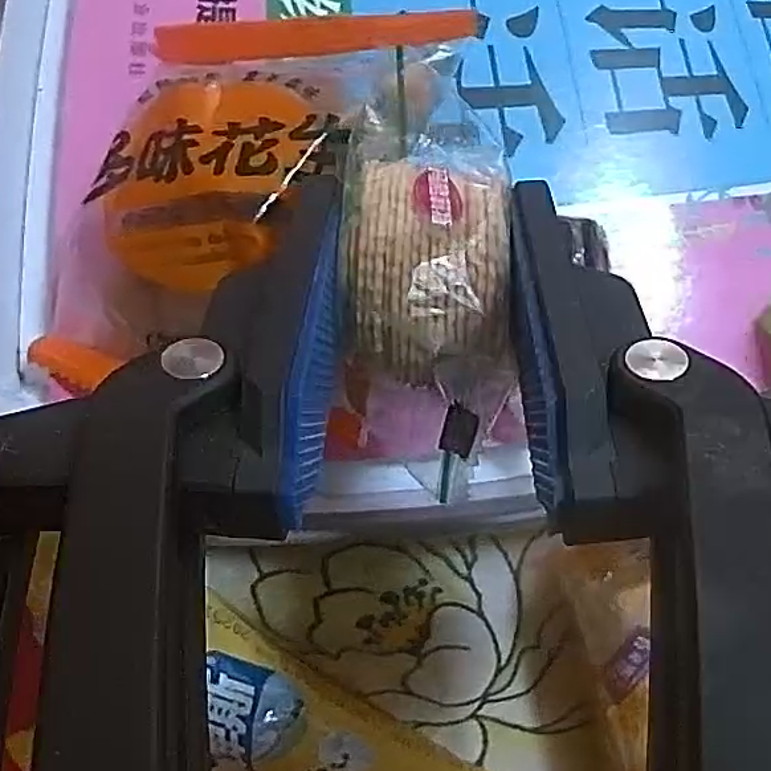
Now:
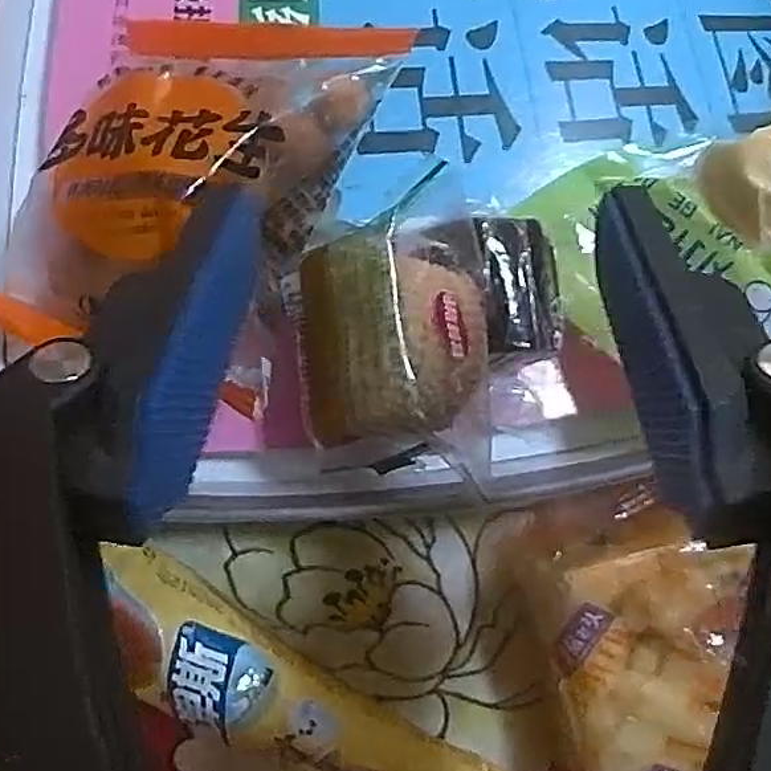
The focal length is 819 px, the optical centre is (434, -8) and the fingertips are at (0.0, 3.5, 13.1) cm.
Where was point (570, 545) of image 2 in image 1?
[620, 562]
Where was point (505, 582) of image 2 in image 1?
[550, 601]
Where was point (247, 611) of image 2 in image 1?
[274, 636]
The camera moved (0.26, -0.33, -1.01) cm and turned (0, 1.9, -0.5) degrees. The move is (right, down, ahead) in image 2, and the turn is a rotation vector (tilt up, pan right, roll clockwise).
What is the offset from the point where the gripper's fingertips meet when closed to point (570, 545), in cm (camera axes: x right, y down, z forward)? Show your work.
In image 1: (620, 562)
Lens distortion: too large to triangulate
Estimated depth ≈ 12.6 cm
Right of the camera ≈ 2.5 cm
Down from the camera ≈ 10.3 cm
From the fingertips = (right, down, depth) - fingertips = (2.5, 10.3, 12.6) - (0.0, 3.5, 13.1) = (2.5, 6.8, -0.5) cm
Is that point where the fingertips would close? no
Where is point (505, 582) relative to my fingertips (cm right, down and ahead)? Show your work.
In image 1: (550, 601)
Lens distortion: too large to triangulate
Estimated depth ≈ 13.5 cm
Right of the camera ≈ 1.5 cm
Down from the camera ≈ 12.0 cm
From the fingertips = (right, down, depth) - fingertips = (1.5, 12.0, 13.5) - (0.0, 3.5, 13.1) = (1.5, 8.5, 0.4) cm
Is that point where the fingertips would close? no
